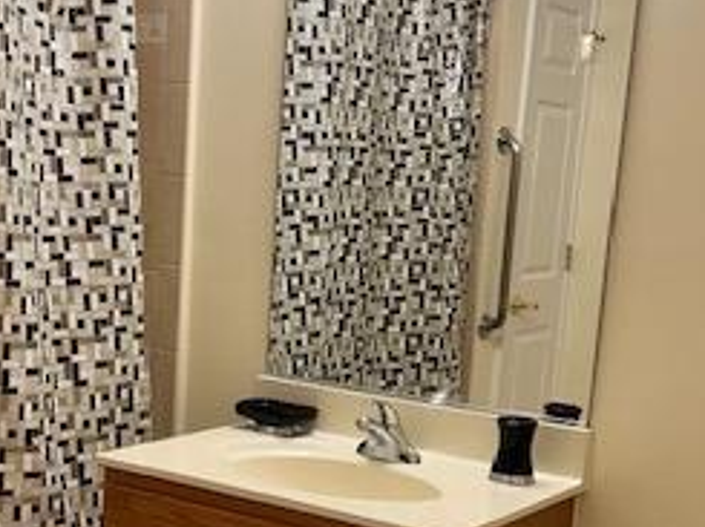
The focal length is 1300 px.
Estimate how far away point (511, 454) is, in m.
2.402
